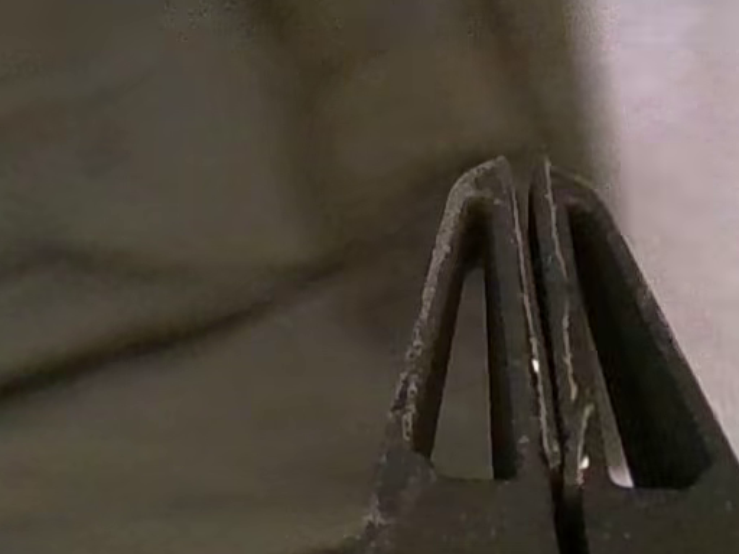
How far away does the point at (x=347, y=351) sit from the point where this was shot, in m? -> Close to 0.17 m.
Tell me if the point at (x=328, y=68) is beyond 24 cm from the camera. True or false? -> False.
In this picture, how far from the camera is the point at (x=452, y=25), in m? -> 0.16 m, roughly.
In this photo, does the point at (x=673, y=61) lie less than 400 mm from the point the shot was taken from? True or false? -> True.
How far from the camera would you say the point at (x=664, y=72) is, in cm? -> Approximately 18 cm.
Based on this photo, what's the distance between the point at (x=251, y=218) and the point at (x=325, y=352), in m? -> Roughly 0.03 m.
